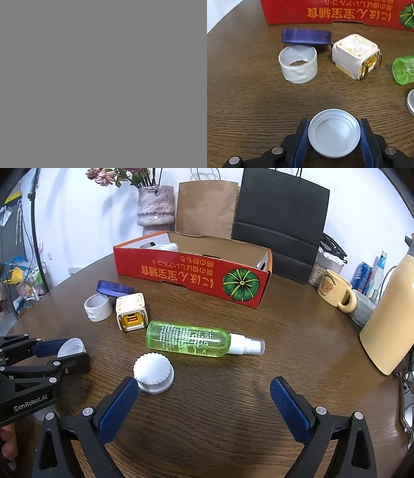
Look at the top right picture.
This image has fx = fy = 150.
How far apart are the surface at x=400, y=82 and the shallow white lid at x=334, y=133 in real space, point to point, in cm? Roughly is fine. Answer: Approximately 10 cm.
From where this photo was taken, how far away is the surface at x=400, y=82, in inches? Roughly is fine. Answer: Roughly 6 in from the viewpoint.
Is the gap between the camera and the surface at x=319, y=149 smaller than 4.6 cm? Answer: no
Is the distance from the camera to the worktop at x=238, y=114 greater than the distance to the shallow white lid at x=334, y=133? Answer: yes
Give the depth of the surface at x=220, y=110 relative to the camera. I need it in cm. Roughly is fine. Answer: Around 16 cm.
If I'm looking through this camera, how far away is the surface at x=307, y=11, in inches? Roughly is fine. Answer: That's 10 in.
